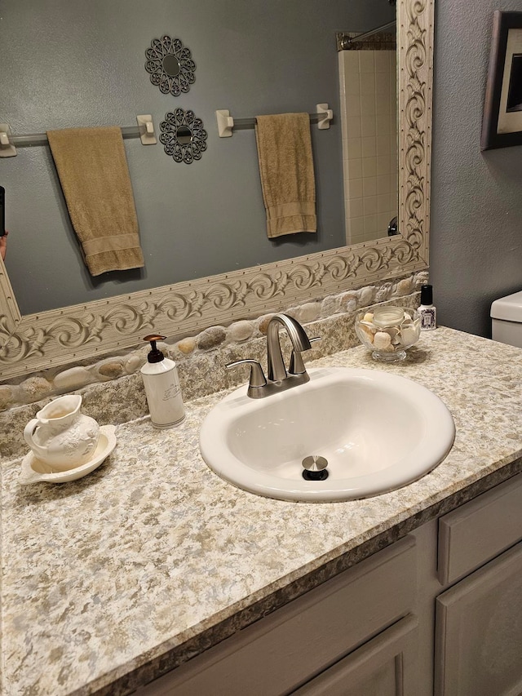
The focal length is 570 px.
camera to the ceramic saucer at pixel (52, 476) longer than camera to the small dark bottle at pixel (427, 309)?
no

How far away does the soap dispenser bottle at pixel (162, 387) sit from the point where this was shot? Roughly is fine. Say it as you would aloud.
one hundred four centimetres

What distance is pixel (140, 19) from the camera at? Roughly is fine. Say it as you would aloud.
ninety-six centimetres

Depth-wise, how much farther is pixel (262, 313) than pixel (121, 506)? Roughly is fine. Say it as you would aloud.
thirty-three centimetres

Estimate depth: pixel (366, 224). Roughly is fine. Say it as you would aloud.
one hundred twenty-six centimetres

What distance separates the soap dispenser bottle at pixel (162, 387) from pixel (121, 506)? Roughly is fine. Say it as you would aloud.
twenty-four centimetres

